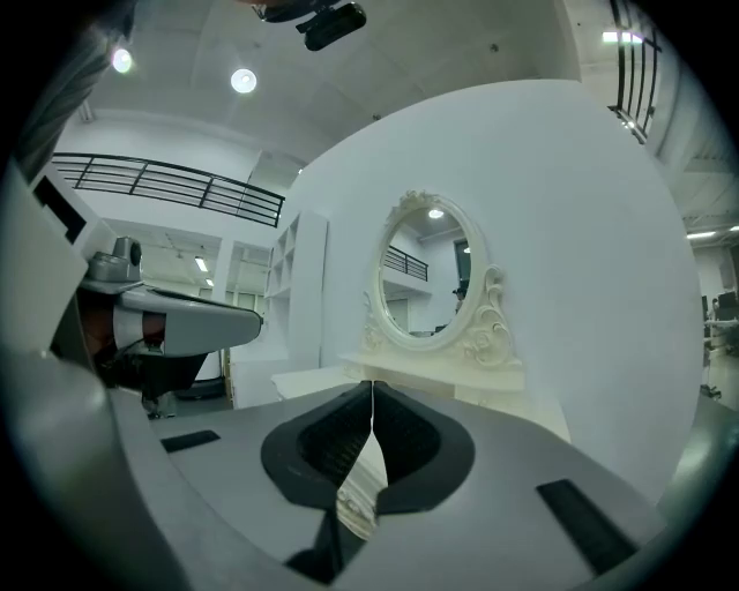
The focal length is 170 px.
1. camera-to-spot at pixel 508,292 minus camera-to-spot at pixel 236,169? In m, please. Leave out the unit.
-2.151
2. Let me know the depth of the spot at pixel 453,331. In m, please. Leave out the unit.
0.534
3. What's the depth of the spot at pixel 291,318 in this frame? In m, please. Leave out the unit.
1.113
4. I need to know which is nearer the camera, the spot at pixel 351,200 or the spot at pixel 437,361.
spot at pixel 437,361
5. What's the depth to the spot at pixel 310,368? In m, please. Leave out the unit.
1.155
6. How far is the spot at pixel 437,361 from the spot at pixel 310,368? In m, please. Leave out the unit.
0.938
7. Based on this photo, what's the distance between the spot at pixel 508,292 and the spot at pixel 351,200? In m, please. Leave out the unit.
1.125
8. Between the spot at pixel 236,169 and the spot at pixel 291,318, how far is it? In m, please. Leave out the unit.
3.967
